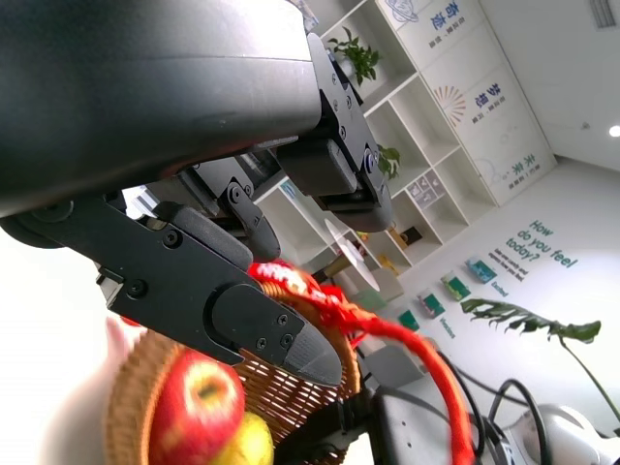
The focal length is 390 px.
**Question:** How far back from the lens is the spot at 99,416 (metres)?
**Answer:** around 0.27 m

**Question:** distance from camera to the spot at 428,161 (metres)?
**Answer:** around 3.53 m

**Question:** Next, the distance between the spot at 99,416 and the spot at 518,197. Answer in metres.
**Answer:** around 3.90 m

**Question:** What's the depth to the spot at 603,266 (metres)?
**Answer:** around 2.57 m

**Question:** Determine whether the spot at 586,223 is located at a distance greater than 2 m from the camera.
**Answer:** yes

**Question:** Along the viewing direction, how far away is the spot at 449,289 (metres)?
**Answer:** around 3.29 m

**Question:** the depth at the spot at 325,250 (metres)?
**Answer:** around 3.65 m

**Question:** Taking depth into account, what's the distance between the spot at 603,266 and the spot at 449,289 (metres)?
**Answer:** around 1.10 m

